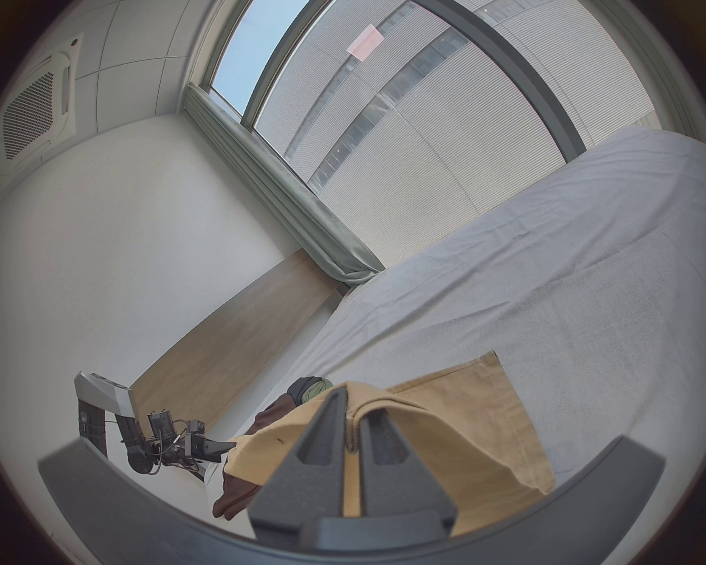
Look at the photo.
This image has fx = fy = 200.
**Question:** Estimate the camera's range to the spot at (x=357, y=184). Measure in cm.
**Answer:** Approx. 116.6 centimetres

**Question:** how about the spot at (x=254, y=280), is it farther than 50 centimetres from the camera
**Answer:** Yes

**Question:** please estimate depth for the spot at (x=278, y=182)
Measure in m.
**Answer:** Approx. 1.195 metres

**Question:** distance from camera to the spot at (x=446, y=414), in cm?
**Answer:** Approx. 24.6 centimetres

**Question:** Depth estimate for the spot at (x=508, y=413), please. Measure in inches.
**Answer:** Approx. 7.0 inches

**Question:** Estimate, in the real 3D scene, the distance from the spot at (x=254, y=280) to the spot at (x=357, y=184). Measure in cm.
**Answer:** Approx. 88.4 centimetres

